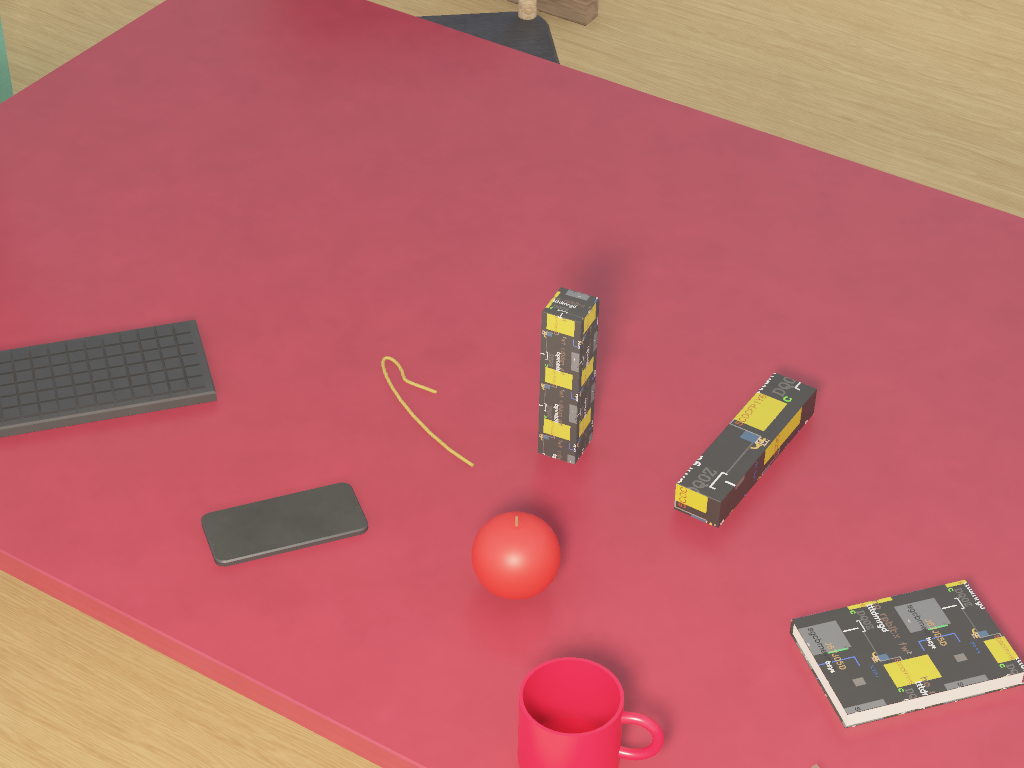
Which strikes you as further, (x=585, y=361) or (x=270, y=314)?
(x=270, y=314)

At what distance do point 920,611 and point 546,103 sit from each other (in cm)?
97.2

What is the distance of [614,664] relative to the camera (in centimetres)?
184.1

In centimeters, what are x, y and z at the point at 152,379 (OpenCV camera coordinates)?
(-37.5, -0.5, 212.1)

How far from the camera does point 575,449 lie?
2.037 m

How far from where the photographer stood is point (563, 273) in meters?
2.304

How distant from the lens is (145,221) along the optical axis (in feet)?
7.785

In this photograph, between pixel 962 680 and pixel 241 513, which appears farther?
pixel 241 513

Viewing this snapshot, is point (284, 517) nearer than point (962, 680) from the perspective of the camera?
No

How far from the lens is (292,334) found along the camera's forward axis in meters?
2.211

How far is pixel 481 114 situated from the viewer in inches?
100.99

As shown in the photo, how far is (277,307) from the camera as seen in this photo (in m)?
2.248

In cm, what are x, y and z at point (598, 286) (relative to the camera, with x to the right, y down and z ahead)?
(9.7, -11.0, 228.6)

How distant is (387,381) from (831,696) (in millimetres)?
605

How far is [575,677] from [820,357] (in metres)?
0.591

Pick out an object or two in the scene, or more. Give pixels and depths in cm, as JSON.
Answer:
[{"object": "phone", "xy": [283, 524], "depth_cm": 196.6}, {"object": "book", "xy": [906, 653], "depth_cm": 183.0}]

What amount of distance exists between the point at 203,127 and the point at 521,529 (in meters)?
0.898

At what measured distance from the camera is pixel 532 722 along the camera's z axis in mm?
1685
